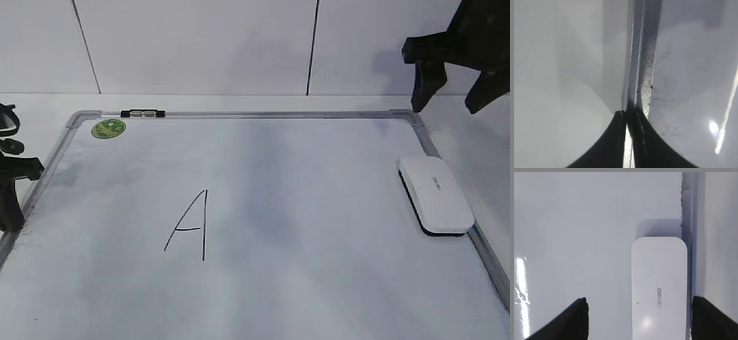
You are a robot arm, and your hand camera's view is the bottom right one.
Q1. Would the gripper have to move left or right to meet the eraser at (660,292)?
A1. Right.

Q2. Range to the eraser at (660,292) in centimetres?
A2. 23.0 cm.

